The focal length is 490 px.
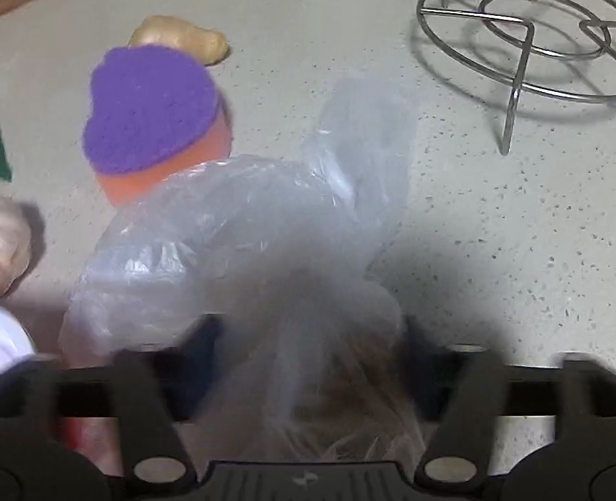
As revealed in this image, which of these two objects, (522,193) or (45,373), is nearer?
(45,373)

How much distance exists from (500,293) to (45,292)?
190 mm

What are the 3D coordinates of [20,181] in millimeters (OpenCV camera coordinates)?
(-161, -36, 241)

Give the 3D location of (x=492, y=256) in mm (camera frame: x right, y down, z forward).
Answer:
(74, 3, 188)

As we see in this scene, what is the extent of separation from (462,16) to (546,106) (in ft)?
0.239

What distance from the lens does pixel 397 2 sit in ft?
1.031

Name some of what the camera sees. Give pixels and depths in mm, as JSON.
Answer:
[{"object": "tabletop", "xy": [532, 224], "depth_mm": 195}]

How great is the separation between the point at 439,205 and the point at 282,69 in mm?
132

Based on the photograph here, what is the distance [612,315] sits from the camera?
16.6 cm

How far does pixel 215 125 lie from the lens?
0.213 m

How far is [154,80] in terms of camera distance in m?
0.228

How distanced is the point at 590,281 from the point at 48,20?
17.82 inches

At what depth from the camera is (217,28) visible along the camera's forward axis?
0.314 meters

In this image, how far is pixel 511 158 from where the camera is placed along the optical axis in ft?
0.714

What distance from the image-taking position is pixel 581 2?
0.298 m

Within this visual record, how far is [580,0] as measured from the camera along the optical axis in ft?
0.984

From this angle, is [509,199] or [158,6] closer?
[509,199]

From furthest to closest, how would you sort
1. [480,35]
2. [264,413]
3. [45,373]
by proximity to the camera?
1. [480,35]
2. [264,413]
3. [45,373]
